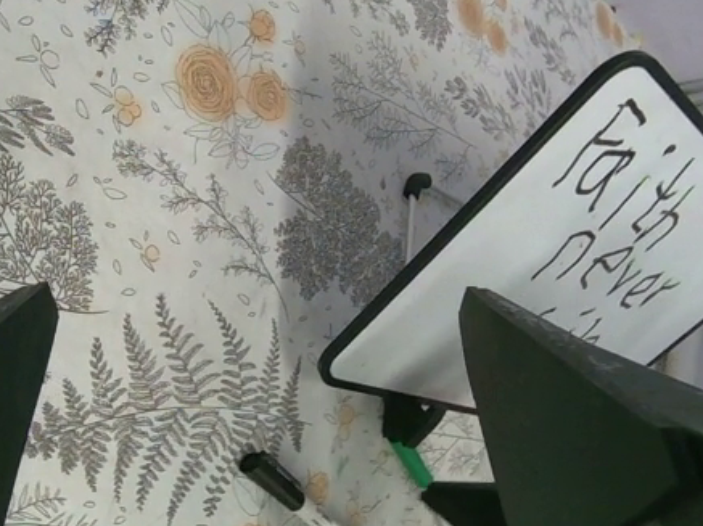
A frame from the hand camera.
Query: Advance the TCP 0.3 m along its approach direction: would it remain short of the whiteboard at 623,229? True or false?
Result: false
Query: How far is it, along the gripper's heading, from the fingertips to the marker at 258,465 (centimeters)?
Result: 4.0 cm
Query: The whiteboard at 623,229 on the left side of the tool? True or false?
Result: false
